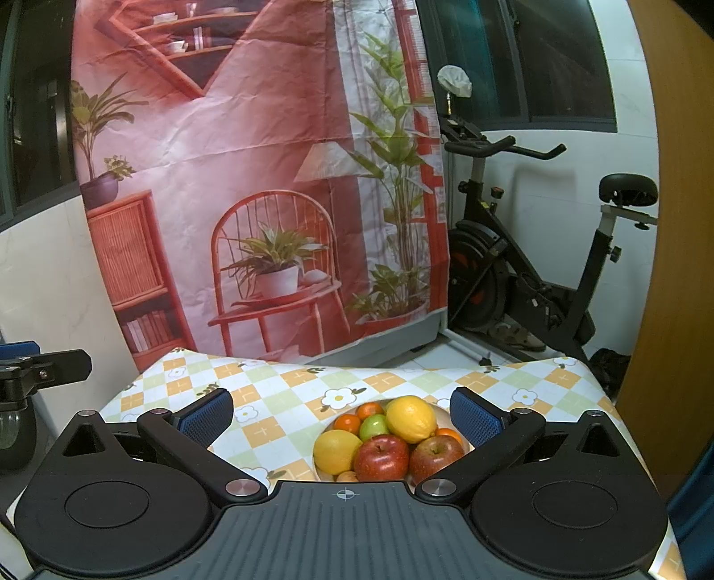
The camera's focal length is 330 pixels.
Euclidean the yellow lemon at (410, 419)–the checkered flower-print cloth at (285, 388): 11 inches
the checkered flower-print cloth at (285, 388) camera distance: 23 inches
the green fruit at (375, 426) camera distance: 16 inches
larger camera distance pixel (565, 353) or the yellow lemon at (410, 419): pixel (565, 353)
range to pixel (72, 190): 35 inches
far object pixel (520, 378) vs pixel (269, 328): pixel (269, 328)
pixel (344, 361) camera distance: 50 inches
direct distance pixel (520, 378)–the green fruit at (375, 426): 11 inches
